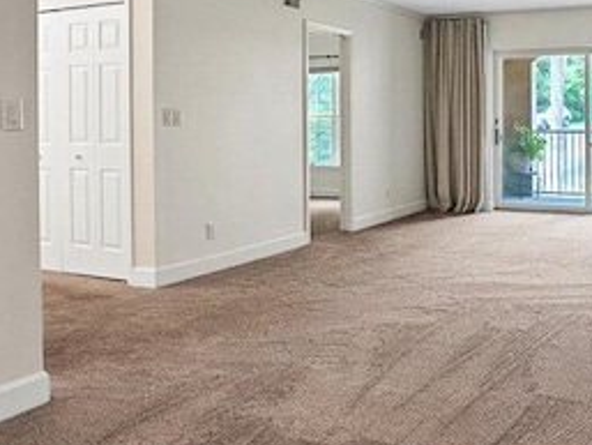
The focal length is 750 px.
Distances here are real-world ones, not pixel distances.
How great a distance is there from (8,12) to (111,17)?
2383mm

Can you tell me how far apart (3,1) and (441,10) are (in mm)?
6267

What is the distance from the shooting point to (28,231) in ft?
10.4

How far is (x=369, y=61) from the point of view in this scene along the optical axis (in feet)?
25.3

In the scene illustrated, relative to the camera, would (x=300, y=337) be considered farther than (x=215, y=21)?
No

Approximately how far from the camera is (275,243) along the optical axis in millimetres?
6404

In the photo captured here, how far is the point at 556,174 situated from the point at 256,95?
4.40 metres

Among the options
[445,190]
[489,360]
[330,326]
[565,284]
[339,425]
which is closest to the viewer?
[339,425]

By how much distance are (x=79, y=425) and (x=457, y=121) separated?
262 inches

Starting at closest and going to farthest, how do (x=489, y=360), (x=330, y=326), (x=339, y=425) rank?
(x=339, y=425) < (x=489, y=360) < (x=330, y=326)

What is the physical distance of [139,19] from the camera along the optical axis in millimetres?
5106

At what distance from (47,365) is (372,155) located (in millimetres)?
4831

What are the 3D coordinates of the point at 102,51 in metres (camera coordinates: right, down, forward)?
(-1.32, -1.20, 5.36)

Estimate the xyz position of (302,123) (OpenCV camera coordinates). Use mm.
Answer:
(84, -893, 6661)

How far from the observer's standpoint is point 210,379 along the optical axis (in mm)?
3346

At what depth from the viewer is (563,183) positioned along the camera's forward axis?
8.72 m

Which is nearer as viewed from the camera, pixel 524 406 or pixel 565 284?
pixel 524 406

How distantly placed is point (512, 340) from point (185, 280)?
2536mm

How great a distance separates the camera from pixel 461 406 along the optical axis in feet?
9.42

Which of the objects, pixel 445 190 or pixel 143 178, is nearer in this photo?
pixel 143 178

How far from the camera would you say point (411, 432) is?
8.77 feet

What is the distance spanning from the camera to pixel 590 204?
27.6ft

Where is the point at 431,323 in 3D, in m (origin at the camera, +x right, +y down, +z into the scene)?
(0.75, 0.55, 4.06)
